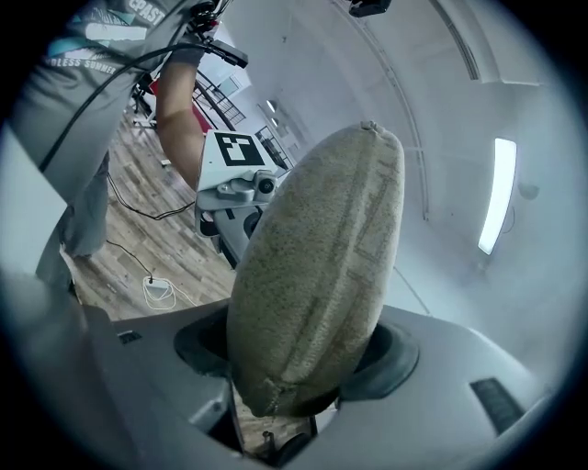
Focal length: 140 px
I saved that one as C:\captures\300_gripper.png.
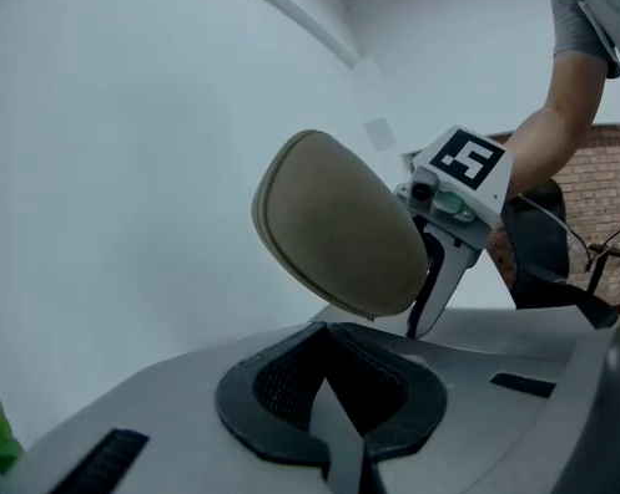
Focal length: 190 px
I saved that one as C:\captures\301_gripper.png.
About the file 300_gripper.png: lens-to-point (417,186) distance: 2.34 m
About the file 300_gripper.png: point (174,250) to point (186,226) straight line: 0.41 m
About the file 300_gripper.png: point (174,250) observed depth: 1.20 m
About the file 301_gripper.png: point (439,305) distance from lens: 0.12 m
